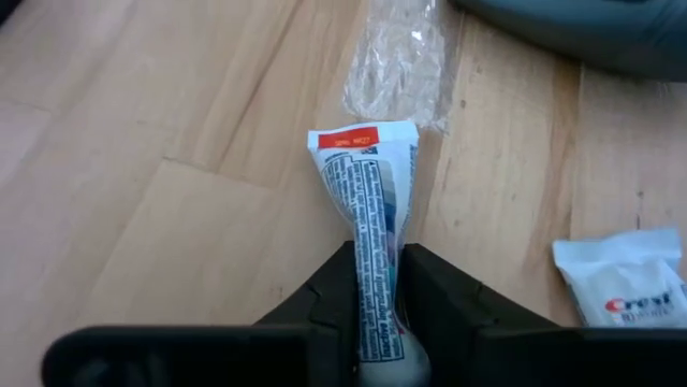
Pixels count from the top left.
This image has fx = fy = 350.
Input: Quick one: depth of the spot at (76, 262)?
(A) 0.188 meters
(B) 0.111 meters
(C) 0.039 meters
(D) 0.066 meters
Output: (B) 0.111 meters
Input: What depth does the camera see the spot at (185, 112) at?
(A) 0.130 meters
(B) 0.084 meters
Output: (A) 0.130 meters
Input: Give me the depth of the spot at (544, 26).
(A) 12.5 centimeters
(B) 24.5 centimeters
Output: (A) 12.5 centimeters
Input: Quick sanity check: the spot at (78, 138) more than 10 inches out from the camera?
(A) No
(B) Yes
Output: (A) No
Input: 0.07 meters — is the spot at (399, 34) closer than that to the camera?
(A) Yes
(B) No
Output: (B) No
